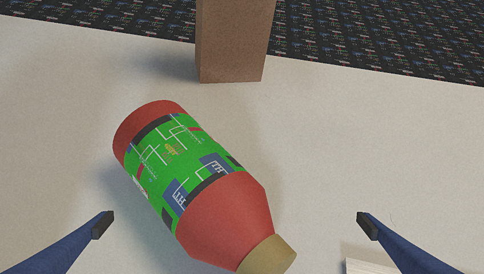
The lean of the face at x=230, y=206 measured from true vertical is 58°.
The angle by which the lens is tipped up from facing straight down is 46°.
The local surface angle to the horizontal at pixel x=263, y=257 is 20°.
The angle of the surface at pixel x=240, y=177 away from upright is 67°.
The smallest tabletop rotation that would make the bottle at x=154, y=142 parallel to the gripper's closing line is 50°.
